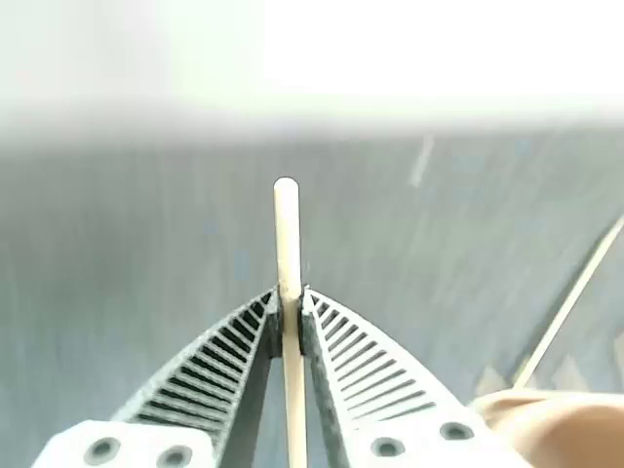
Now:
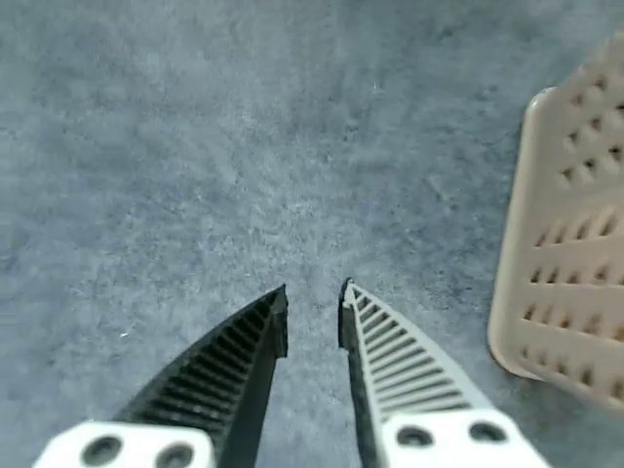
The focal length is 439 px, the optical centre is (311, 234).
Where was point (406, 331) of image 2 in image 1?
on the gripper
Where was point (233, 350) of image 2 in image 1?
on the gripper
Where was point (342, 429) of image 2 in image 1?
out of view
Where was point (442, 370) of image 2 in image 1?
on the gripper
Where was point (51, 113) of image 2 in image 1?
out of view
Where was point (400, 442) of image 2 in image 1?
on the gripper
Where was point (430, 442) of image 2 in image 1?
on the gripper
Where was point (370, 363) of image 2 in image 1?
on the gripper
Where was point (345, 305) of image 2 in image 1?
on the gripper
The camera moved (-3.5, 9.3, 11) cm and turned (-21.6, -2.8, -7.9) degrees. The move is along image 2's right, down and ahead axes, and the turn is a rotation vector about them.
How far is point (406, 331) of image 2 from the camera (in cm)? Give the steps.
In image 1: it moves with the camera, so can't triangulate
Depth by eye ~ 10.8 cm
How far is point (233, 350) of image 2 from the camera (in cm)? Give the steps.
In image 1: it moves with the camera, so can't triangulate
Depth by eye ~ 10.6 cm
